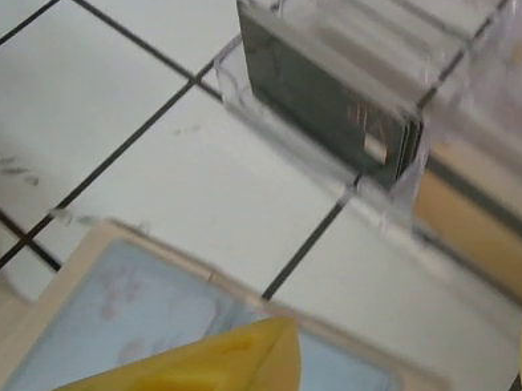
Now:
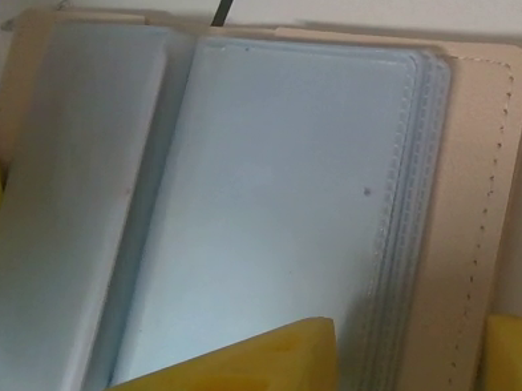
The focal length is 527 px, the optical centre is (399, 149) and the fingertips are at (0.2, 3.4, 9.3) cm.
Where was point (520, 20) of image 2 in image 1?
[442, 364]
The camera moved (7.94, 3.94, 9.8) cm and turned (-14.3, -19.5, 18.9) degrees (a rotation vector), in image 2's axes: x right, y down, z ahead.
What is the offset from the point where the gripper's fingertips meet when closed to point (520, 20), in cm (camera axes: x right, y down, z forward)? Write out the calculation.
Match in image 1: (442, 364)
Lens distortion: small
Corrected for the turn = (442, 364) rotated by (14.3, 19.5, -18.9) degrees = (675, 181)
Disparity in y = 181 - 20 = 161 px
Pixels from centre = 181 - 149 = 32 px
Depth = (focal length * move down - pixels from centre * move ahead) / disparity = (527 * 3.94 - 32 * 9.8) / 161 = (2076.38 - 313.6) / 161 = 1762.78 / 161 = 10.9 cm
Right of the camera = (x - centre x) * depth / focal length = (520 - 399) * 10.9 / 527 = 2.5 cm
Down from the camera = (y - centre y) * depth / focal length = (20 - 149) * 10.9 / 527 = -2.7 cm
Offset = (right, down, depth) - fingertips = (2.5, -2.7, 10.9) - (0.2, 3.4, 9.3) = (2.3, -6.1, 1.6) cm
Is that point where the fingertips would close? no
